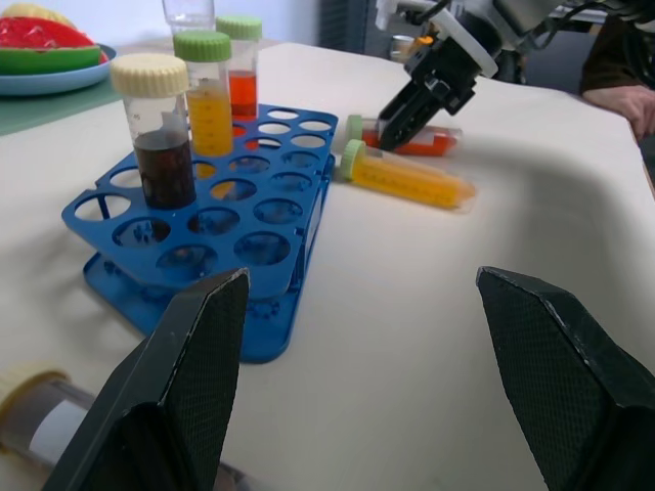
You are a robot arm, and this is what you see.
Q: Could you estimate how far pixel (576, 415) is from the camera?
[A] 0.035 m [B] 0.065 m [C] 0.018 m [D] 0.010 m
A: [B] 0.065 m
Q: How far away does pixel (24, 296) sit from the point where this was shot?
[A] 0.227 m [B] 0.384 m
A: [A] 0.227 m
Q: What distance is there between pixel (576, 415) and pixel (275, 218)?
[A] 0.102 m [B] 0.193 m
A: [B] 0.193 m
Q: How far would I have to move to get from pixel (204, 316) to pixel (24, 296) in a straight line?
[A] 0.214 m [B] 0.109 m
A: [A] 0.214 m
